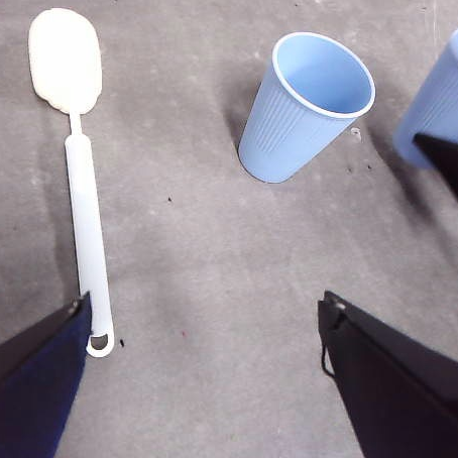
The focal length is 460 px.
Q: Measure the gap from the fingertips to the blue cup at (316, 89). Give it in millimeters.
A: 305 mm
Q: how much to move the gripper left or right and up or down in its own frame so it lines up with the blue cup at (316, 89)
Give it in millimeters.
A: right by 93 mm / up by 37 mm
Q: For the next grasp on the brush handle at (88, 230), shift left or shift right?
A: left
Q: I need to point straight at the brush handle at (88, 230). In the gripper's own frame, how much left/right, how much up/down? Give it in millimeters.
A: left by 83 mm / down by 51 mm
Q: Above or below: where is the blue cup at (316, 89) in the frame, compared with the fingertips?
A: above
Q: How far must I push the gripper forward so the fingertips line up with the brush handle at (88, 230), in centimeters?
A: 18.4 cm
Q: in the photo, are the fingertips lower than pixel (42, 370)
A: no
